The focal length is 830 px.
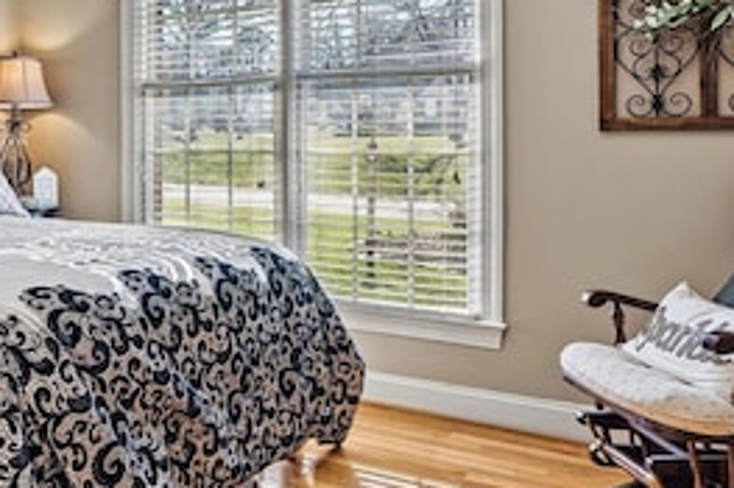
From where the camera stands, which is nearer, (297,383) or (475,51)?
(297,383)

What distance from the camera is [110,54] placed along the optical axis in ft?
13.3

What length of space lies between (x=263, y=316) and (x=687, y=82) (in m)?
1.66

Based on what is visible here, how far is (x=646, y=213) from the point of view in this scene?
10.5 ft

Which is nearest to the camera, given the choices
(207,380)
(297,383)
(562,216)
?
(207,380)

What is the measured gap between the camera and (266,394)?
2.51 metres

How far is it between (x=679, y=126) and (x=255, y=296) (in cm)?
160

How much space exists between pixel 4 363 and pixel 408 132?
2.22 m

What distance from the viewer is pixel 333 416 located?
2924 millimetres

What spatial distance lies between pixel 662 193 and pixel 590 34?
0.61 metres

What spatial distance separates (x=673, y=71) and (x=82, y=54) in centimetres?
274

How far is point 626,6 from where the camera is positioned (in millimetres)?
3100

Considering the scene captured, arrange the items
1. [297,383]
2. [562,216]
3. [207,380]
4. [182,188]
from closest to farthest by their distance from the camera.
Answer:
1. [207,380]
2. [297,383]
3. [562,216]
4. [182,188]

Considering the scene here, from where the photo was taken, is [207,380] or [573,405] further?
[573,405]

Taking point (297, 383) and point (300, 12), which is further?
point (300, 12)

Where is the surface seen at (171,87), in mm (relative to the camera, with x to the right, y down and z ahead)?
(-964, -768, 3960)

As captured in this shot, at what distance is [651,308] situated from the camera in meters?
2.88

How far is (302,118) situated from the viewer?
12.2ft

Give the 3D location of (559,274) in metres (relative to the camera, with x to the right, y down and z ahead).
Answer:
(0.67, 0.09, 3.35)

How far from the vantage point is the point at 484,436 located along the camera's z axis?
3.38m

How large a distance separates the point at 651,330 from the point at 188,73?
229 centimetres

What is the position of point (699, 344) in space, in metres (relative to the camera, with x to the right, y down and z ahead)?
(0.85, 0.25, 2.55)

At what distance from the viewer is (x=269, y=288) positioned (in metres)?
2.60
